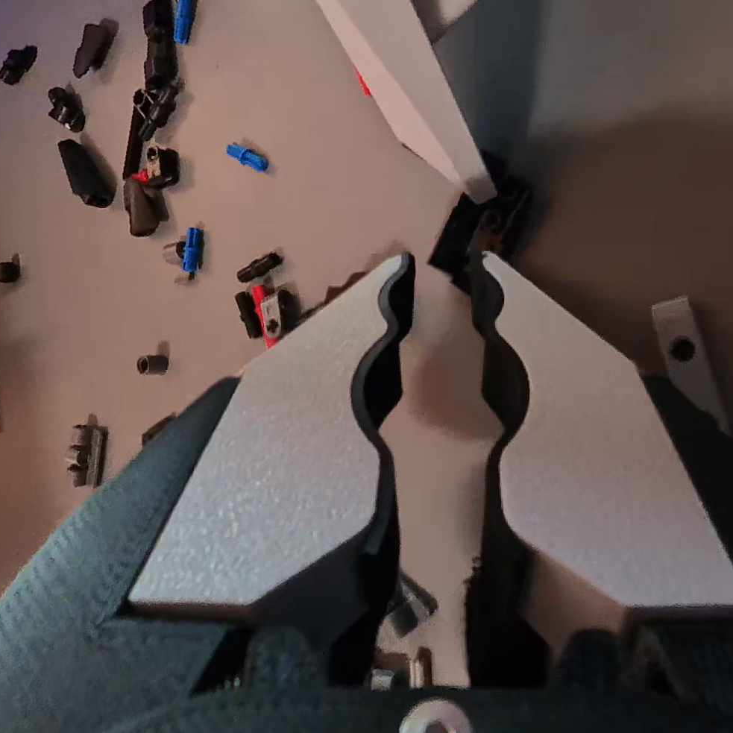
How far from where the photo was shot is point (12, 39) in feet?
1.008

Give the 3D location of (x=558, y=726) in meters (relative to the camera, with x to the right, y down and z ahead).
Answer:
(0.016, 0.030, 0.050)

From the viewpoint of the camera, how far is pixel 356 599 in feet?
0.248

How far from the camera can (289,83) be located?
0.198 meters

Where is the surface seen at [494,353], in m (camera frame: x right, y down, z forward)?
(0.024, -0.002, 0.104)

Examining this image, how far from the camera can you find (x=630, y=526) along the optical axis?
0.069 metres

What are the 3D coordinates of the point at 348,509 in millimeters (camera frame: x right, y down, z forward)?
(-1, 17, 75)

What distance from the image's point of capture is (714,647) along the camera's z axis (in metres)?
0.057

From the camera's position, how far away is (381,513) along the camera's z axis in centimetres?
7.5

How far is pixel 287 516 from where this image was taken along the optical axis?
76 mm

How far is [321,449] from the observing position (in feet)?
0.276

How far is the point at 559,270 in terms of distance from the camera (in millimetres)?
144
